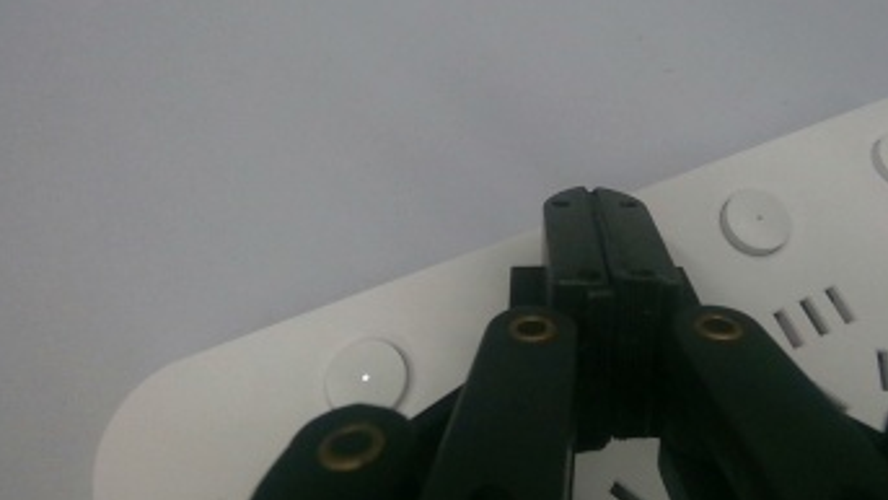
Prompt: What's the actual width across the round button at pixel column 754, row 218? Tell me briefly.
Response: 1.4cm or so.

